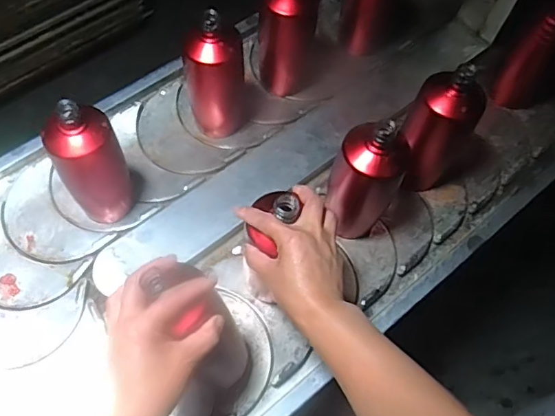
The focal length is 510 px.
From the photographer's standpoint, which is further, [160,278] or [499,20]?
[499,20]

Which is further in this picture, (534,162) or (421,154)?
(534,162)

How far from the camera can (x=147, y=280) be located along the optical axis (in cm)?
44.8

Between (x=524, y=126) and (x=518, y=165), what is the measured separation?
0.09 metres

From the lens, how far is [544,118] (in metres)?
0.85

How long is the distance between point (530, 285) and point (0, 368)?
1.26m

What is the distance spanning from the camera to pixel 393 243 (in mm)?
734

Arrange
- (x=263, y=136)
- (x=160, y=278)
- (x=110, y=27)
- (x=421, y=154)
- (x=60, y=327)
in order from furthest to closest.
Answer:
(x=110, y=27), (x=263, y=136), (x=421, y=154), (x=60, y=327), (x=160, y=278)

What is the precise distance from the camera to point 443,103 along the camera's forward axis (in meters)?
0.65

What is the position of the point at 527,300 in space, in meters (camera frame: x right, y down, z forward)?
(0.651, 0.242, 1.385)

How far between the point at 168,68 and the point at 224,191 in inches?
9.85

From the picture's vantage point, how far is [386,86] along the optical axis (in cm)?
83.1

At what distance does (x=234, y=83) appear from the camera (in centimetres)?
73.8

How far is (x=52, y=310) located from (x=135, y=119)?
315 mm

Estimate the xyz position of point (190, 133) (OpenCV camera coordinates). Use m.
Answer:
(-0.137, -0.118, 0.805)

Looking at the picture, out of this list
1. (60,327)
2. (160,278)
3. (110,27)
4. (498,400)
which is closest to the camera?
(160,278)

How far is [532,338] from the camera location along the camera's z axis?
1386 millimetres

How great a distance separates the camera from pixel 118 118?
0.79 meters

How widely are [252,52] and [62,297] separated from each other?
1.644 ft

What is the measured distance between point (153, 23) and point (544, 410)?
158.0cm

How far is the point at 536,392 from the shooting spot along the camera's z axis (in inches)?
51.84

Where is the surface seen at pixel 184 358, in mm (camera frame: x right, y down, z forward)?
(-78, 127, 426)

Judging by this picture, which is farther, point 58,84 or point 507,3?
point 58,84
